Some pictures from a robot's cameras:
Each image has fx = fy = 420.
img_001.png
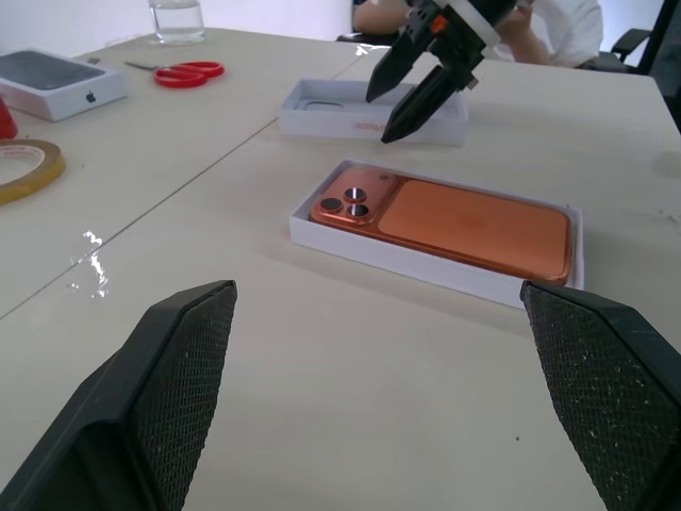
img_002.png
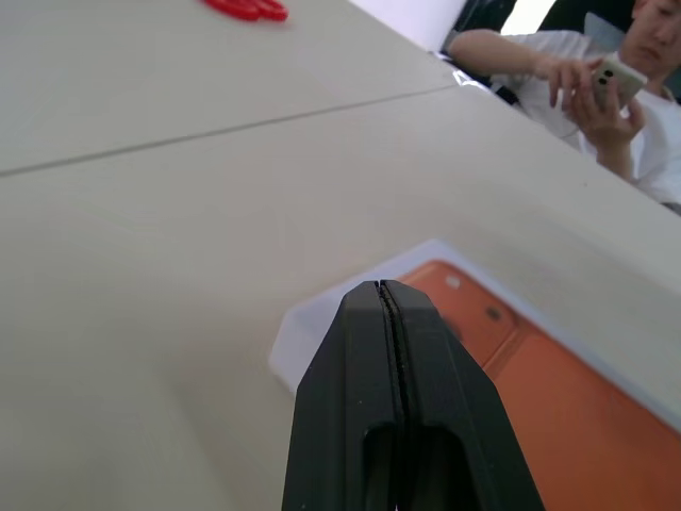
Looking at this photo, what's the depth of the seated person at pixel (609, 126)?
668mm
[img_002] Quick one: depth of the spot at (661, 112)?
812mm
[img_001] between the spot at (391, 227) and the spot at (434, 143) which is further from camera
the spot at (434, 143)
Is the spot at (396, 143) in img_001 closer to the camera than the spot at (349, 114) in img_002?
no
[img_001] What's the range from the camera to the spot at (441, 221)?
275mm
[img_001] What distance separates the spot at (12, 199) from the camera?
332mm
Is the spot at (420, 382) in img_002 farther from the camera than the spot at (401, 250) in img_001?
no
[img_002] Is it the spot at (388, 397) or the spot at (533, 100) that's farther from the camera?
the spot at (533, 100)
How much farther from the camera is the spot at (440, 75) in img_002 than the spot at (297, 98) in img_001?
72mm
